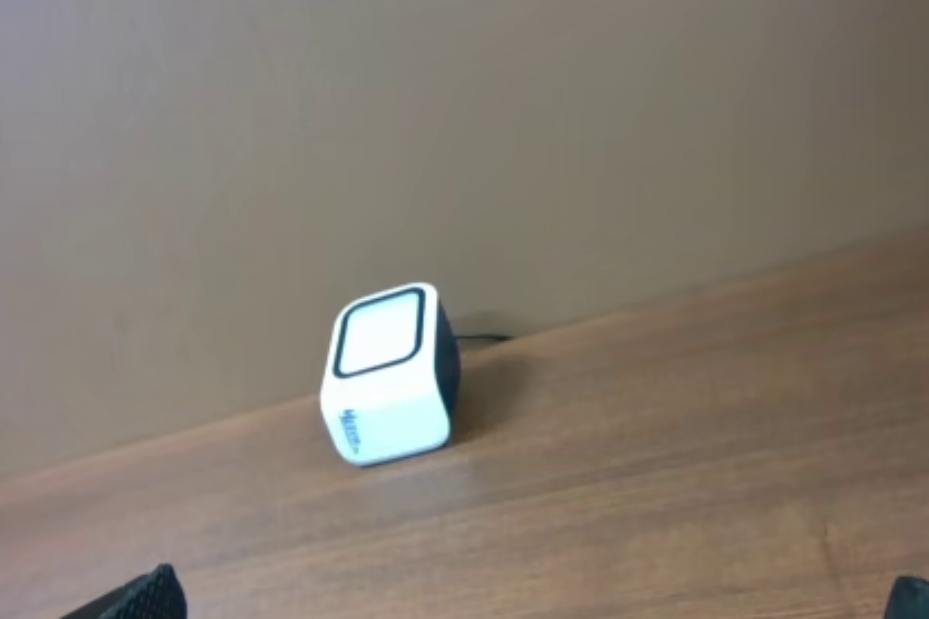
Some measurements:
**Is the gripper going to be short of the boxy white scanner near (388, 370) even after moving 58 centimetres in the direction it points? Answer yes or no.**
no

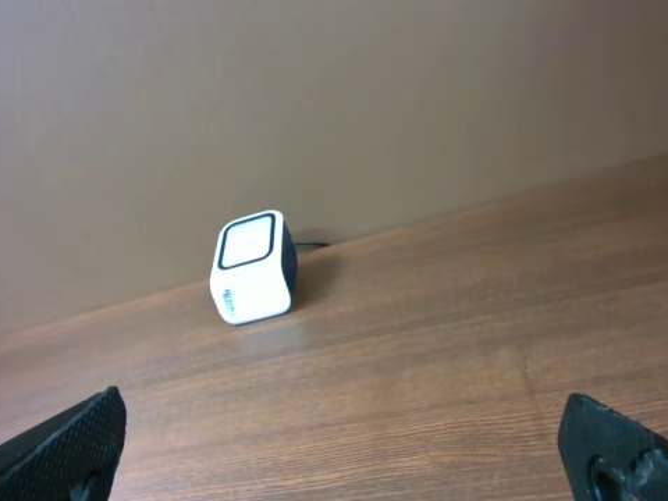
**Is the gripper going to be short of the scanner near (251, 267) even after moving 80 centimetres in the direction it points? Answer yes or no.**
no

